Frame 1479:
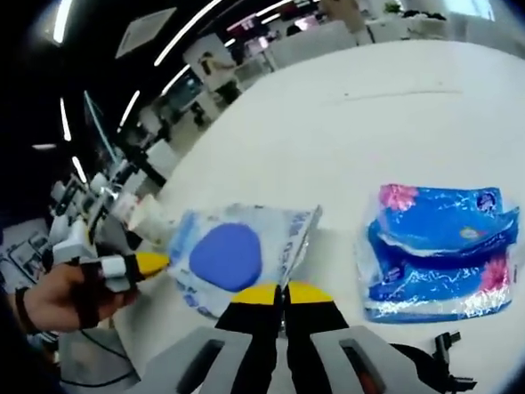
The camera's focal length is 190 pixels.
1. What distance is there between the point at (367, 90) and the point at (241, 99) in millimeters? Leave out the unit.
594
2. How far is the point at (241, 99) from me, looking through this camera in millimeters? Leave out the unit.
741
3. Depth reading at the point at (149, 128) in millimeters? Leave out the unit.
3785
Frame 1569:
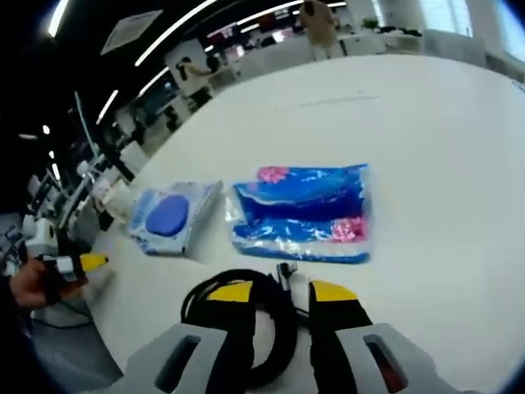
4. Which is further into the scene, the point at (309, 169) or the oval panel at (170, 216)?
oval panel at (170, 216)
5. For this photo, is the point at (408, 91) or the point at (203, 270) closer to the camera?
point at (203, 270)
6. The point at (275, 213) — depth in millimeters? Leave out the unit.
179
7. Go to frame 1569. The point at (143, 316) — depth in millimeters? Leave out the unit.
169
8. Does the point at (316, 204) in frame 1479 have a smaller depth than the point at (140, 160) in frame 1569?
Yes.
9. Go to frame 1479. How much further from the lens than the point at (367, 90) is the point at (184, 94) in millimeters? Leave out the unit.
3230
